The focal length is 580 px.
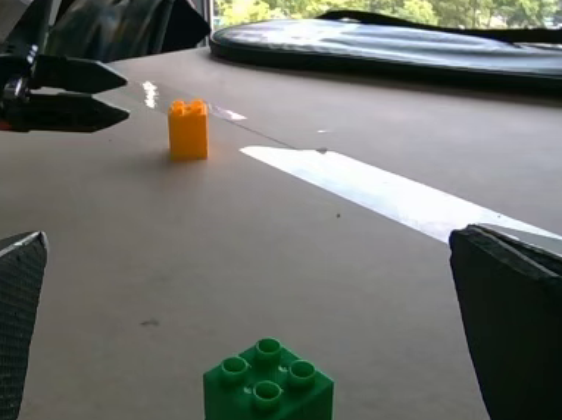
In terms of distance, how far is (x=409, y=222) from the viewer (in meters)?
0.370

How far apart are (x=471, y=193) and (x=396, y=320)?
0.524 feet

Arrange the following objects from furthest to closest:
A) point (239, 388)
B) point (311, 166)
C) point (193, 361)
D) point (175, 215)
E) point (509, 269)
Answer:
point (311, 166), point (175, 215), point (193, 361), point (239, 388), point (509, 269)

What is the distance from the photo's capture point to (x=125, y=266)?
1.031 ft

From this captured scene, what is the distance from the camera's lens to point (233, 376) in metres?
0.189

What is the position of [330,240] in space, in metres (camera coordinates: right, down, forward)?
(0.027, 0.017, 0.348)

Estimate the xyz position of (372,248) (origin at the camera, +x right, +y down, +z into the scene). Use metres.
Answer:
(0.050, 0.022, 0.340)

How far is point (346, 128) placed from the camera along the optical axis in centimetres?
52.8

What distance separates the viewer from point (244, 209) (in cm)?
38.3

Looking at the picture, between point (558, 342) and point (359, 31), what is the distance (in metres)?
0.768

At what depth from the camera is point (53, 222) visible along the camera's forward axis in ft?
1.173

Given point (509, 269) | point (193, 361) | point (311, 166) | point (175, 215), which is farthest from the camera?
point (311, 166)

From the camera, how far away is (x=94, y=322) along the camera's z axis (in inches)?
10.65

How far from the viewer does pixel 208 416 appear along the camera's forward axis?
0.200m

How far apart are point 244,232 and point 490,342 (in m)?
0.269

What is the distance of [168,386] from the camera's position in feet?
0.779

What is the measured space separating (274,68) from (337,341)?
54.9 centimetres

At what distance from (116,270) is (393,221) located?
170mm

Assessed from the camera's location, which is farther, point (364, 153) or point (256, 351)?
point (364, 153)

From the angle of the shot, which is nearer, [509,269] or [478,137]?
[509,269]

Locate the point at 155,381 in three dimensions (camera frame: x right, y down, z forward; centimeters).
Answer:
(-5.3, 7.1, 24.0)

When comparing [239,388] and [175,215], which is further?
[175,215]

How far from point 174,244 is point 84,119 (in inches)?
5.15
